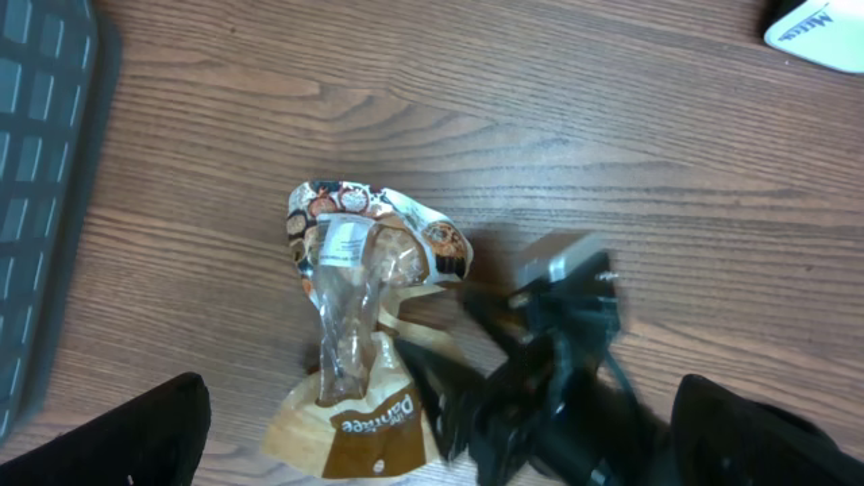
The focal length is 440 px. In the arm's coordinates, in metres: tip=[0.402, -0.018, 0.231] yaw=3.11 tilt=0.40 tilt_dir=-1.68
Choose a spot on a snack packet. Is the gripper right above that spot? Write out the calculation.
Snack packet: pixel (412, 250)
Going straight down, the gripper lands at: (422, 276)
Gap right in the image ≈ -0.008 m
Gap up in the image ≈ 0.018 m
Image right, in the arm's axes = (cos(yaw), sin(yaw)) = (cos(3.11), sin(3.11)) = (-1.000, 0.032)
Image up, in the arm's axes = (-sin(yaw), cos(yaw)) = (-0.032, -1.000)
Move = gap right × image right + gap up × image up = -0.008 × (-1.000, 0.032) + 0.018 × (-0.032, -1.000) = (0.007, -0.018) m
Goal = tip + move = (0.402, -0.018) + (0.007, -0.018) = (0.409, -0.036) m
Length of the move = √(0.007² + (-0.018)²) = 0.019 m
Lined up (within 0.02 m)? 0.019 < 0.02, so yes
